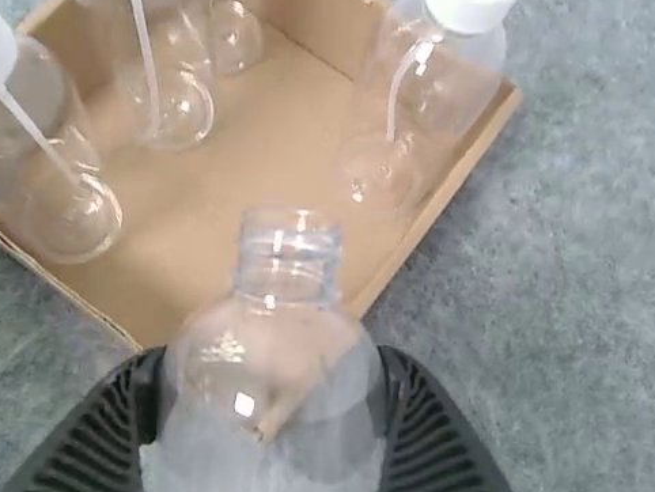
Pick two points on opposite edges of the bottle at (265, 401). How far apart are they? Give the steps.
Real span ≈ 4.4 cm
Edges: (162, 401), (383, 401)
Span in pixels = 383 - 162 = 221 px
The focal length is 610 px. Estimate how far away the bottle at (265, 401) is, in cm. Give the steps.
Depth = focal length · real span / span in pixels = 610 · 4.4 / 221 = 12.1 cm
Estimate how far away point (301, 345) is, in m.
0.120
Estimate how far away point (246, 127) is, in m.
0.270
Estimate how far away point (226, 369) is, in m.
0.119
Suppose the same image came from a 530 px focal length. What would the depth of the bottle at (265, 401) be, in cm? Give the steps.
Depth = focal length · real span / span in pixels = 530 · 4.4 / 221 = 10.6 cm
